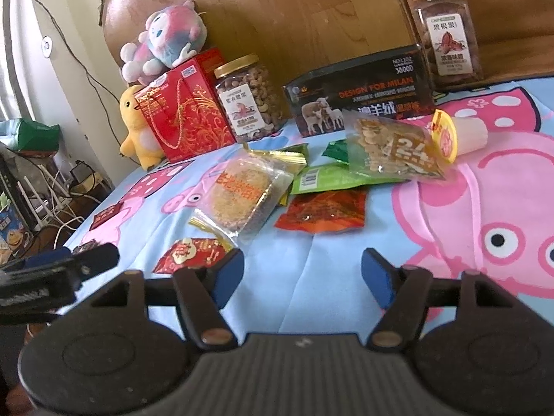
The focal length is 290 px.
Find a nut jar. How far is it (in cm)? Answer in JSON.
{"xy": [247, 95], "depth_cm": 51.0}
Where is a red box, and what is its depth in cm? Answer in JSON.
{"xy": [178, 106], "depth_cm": 56.3}
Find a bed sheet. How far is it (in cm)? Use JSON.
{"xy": [528, 210], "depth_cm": 15.8}
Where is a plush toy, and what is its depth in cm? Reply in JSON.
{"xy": [140, 142], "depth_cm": 66.6}
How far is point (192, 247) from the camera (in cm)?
25.2
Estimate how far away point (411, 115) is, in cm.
36.2
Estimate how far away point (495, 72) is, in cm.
37.7
